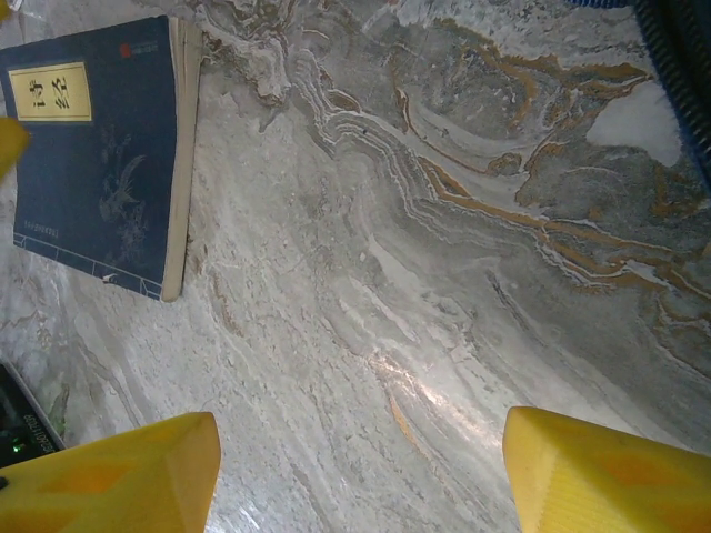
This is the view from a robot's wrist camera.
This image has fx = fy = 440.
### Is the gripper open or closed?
The gripper is open.

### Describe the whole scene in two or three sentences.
A marbled grey surface with brown and white veins fills most of the view, with two yellow gripper fingers reaching in from the bottom corners. A dark blue book with a pale yellow label bearing Chinese characters lies at the upper left. Part of a dark device with a green light shows at the left edge, and something dark and ridged is at the upper right.

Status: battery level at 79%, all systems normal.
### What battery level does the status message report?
79%

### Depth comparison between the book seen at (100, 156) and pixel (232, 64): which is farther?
the book seen at (100, 156)

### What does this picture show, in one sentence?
It shows a robot gripper's view of a grey marbled surface with a dark blue book lying on it and a few partly visible dark items at the edges.

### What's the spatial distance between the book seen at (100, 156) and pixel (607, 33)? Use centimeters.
Close to 24cm.

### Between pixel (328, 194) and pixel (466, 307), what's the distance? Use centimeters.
I'd say 7cm.

